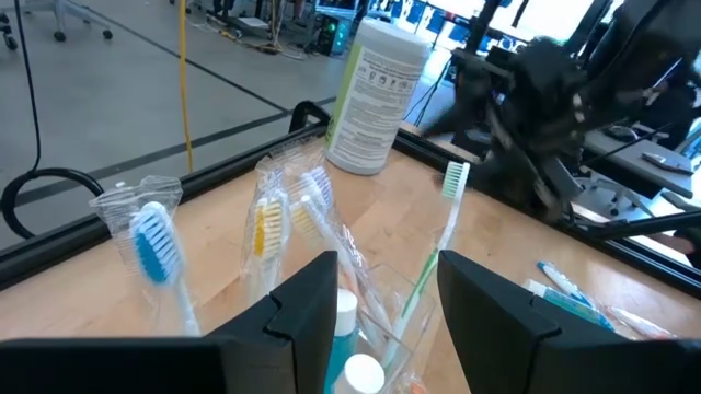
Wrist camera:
Question: does point x=573, y=130 sit further than 7 in away from the lens
(Y/N)
Answer: Y.

Question: If I'm looking through this camera, how far away is point x=145, y=45? Use inches. Round it. Number only.
Answer: 122

Question: Now find how far point x=123, y=296 is from point x=145, y=45. Use inches. Round it. Number only.
Answer: 140

Question: Report the depth value at point x=107, y=54. Use inches. Round it. Number only.
Answer: 107

Question: Compare the depth of point x=508, y=325 and point x=123, y=296. Which is farther?
Answer: point x=123, y=296

Question: Judging from the image, how far is point x=495, y=53 from point x=107, y=54? Use inches. Round it. Number only.
Answer: 115

Question: How much is the distance from point x=615, y=256 to point x=508, y=325? Use inches. Round it. Number only.
Answer: 27

Question: Now determine: point x=615, y=256 or point x=495, y=53, which is farther from the camera?
Answer: point x=495, y=53

